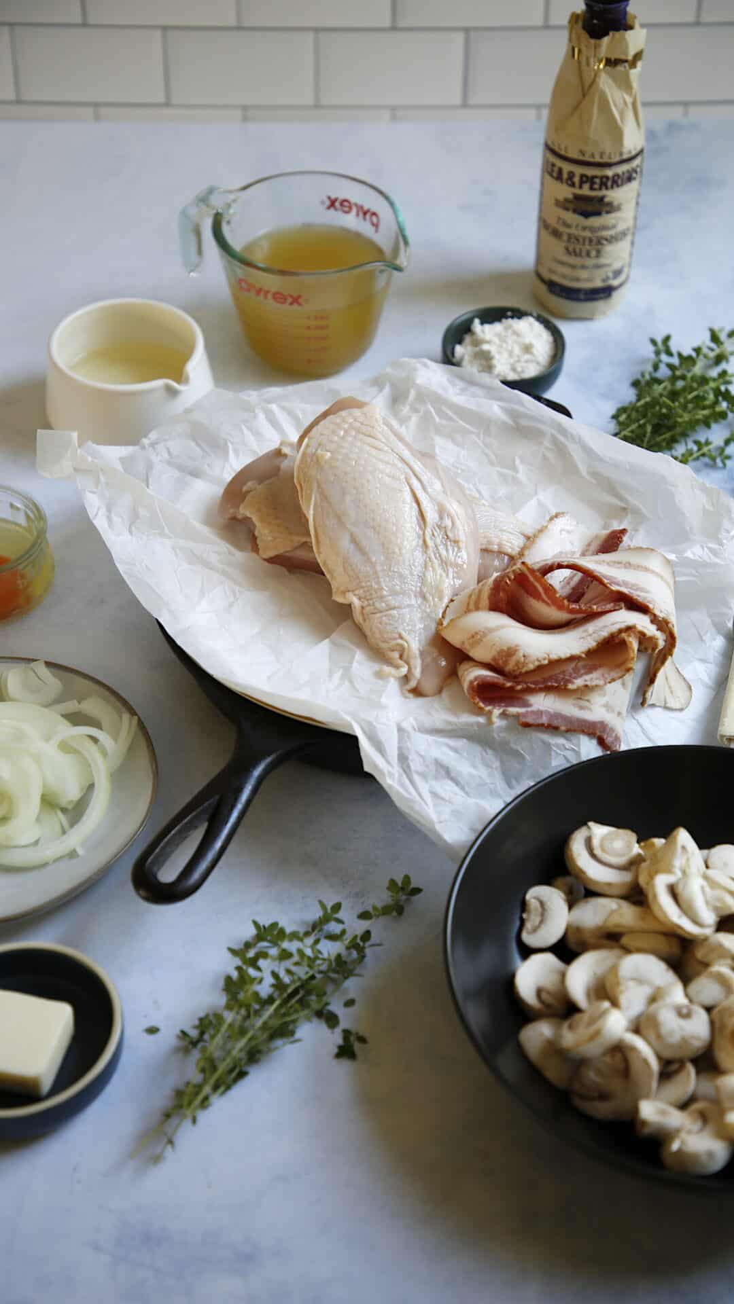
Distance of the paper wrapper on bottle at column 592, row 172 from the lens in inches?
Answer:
The z-distance from the camera to the paper wrapper on bottle at column 592, row 172 is 44.3 in.
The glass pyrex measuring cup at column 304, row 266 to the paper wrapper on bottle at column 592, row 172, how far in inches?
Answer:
The straight-line distance between the glass pyrex measuring cup at column 304, row 266 and the paper wrapper on bottle at column 592, row 172 is 7.4 in.
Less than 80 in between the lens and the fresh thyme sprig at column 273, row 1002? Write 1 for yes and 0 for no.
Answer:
1
